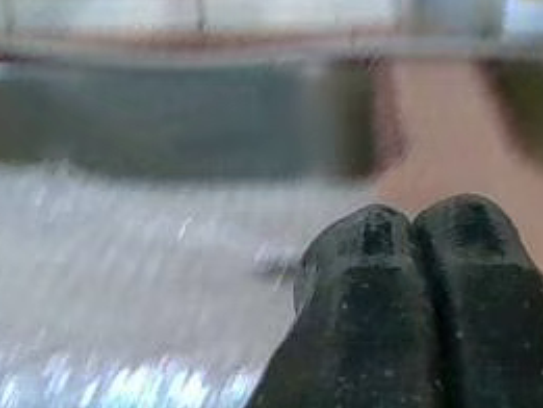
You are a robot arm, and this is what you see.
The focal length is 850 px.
Which sits in front relative to the camera, pixel 107,42 or pixel 86,313?
Answer: pixel 86,313
Which sits in front relative to the camera, pixel 190,327 or pixel 346,115?
Answer: pixel 190,327
Which sits in front relative to the camera, pixel 292,36 or pixel 417,111?
Answer: pixel 417,111
the depth at pixel 492,44? No need to be exact. Say it as you would aloud.
Answer: sixty-nine centimetres
What's the length of the vector from pixel 346,115 to pixel 492,44? No need to be exact. Say it as you would aloud.
Answer: fourteen centimetres
